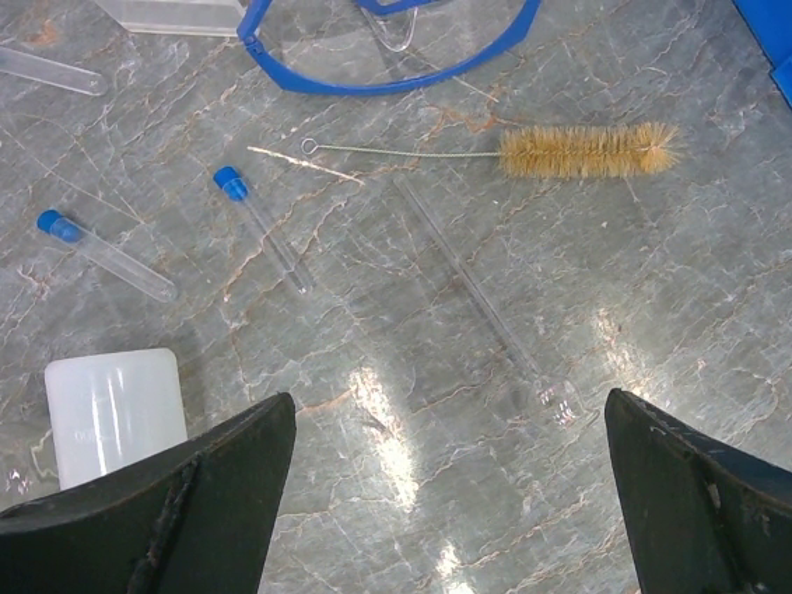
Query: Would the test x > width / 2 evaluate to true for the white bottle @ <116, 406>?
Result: no
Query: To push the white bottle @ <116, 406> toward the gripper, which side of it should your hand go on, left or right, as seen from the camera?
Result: left
